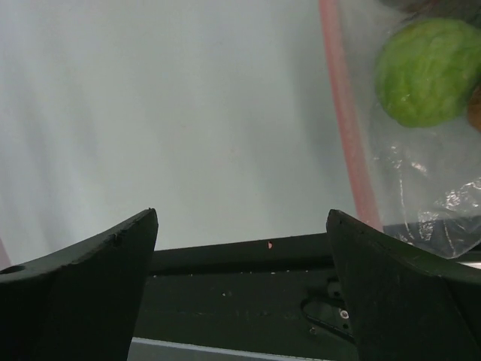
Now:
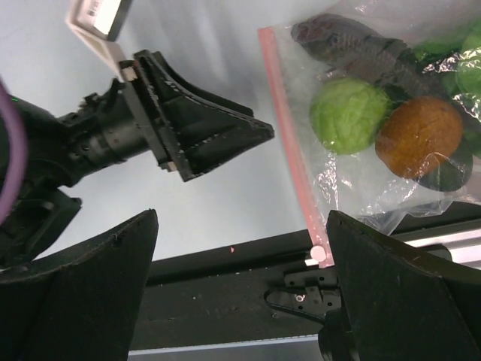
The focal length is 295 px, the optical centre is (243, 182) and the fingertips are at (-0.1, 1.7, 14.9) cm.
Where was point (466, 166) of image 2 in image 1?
out of view
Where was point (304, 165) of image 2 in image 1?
[361, 140]
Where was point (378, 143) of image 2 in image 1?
[474, 102]
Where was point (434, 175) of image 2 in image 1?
out of view
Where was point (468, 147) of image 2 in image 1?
out of view
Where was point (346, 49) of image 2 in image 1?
out of view
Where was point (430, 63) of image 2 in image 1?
out of view
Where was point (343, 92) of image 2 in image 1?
[422, 34]
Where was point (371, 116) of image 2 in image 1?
[465, 65]
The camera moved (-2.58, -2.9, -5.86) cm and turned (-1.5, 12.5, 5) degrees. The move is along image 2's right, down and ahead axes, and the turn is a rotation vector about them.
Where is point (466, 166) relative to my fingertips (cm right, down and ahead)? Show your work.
Same point in image 1: out of view, so can't triangulate
Depth by eye ≈ 23.9 cm
Right of the camera ≈ 18.3 cm
Down from the camera ≈ -1.3 cm
From the fingertips = (right, down, depth) - fingertips = (18.3, -1.3, 23.9) - (-0.1, 1.7, 14.9) = (18.4, -3.0, 9.0) cm
Would closing now pinch that exact spot? no
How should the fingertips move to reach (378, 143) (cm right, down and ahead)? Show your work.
Same point in image 1: (474, 102)
Lens distortion: small
Corrected for the turn = (474, 102) rotated by (1.5, -12.5, -5) degrees = (379, 89)
Disparity in y = 89 - 143 = -54 px
Pixels from centre = 89 - 182 = -93 px
Depth = (focal length * move down - pixels from centre * move ahead) / disparity = (295 * (-2.9) - (-93) * (-5.86)) / (-54) = (-855.5 - 544.98) / (-54) = -1400.48 / (-54) = 25.9 cm
Right of the camera = (x - centre x) * depth / focal length = (378 - 243) * 25.9 / 295 = 11.9 cm
Down from the camera = (y - centre y) * depth / focal length = (143 - 182) * 25.9 / 295 = -3.4 cm
From the fingertips = (right, down, depth) - fingertips = (11.9, -3.4, 25.9) - (-0.1, 1.7, 14.9) = (12.0, -5.1, 11.0) cm
Would closing now pinch that exact spot? no
